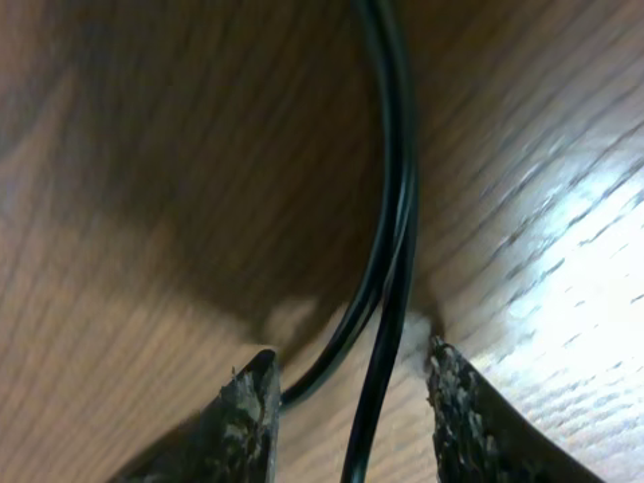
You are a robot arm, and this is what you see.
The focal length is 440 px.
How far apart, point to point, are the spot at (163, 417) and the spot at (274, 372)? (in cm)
5.7cm

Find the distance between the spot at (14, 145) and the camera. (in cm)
9.8cm

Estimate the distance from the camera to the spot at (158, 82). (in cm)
8.4cm

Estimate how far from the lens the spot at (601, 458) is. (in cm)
10.1cm

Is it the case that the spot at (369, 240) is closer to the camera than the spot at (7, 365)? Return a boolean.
true

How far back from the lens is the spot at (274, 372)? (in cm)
9.5cm

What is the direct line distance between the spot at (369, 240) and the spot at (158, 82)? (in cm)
5.1cm

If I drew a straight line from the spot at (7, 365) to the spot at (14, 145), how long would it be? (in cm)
7.5cm

